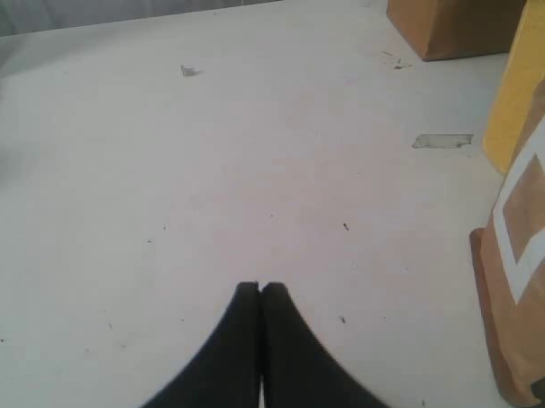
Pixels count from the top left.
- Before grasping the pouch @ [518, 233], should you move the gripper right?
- yes
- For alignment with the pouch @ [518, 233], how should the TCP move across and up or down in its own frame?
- Right: 134 millimeters / down: 28 millimeters.
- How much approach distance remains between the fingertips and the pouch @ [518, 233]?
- 109 millimeters.
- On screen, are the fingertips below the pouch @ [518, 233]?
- Yes.
